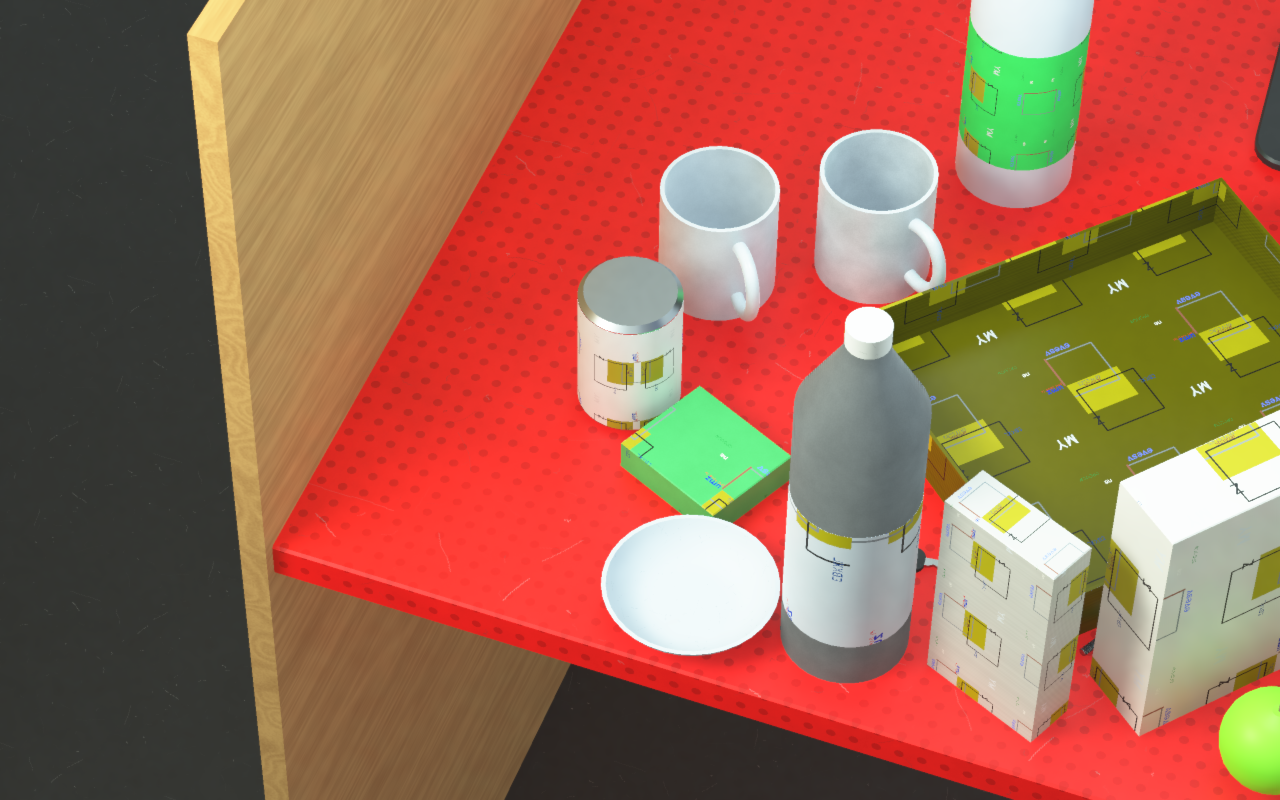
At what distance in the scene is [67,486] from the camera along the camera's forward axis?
3.854 m

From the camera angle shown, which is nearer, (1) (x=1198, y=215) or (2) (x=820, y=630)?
(2) (x=820, y=630)

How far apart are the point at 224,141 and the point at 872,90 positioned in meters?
0.757

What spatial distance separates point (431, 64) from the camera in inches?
109.94

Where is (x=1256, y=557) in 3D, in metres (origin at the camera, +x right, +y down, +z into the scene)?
(0.398, 0.102, 2.565)

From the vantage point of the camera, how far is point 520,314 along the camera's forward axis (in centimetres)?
289.6

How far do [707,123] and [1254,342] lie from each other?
453mm

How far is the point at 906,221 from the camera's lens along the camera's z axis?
9.342ft

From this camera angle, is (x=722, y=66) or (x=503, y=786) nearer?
(x=722, y=66)

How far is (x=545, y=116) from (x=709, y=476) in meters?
0.400

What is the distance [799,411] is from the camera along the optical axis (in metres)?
2.523

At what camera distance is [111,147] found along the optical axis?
13.646ft

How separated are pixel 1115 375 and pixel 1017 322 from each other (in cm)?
8.4

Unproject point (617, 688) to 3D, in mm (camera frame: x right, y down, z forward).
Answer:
(-21, 269, 3700)

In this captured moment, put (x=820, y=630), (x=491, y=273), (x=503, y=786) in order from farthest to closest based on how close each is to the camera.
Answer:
(x=503, y=786) > (x=491, y=273) > (x=820, y=630)

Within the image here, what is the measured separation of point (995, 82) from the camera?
9.468ft

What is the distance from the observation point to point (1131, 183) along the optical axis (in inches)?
117.78
